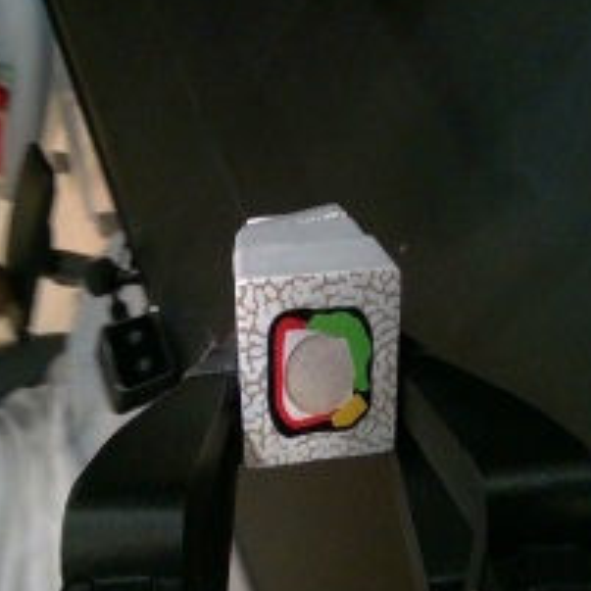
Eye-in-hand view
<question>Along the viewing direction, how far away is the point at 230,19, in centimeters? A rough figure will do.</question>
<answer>30 centimeters</answer>
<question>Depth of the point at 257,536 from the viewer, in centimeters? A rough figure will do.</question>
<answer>28 centimeters</answer>
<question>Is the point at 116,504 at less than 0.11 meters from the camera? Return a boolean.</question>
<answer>true</answer>
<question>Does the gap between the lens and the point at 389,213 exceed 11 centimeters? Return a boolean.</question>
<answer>true</answer>
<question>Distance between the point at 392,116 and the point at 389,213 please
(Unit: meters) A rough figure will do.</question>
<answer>0.04 meters</answer>
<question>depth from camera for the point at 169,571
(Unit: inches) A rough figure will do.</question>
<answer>3 inches</answer>
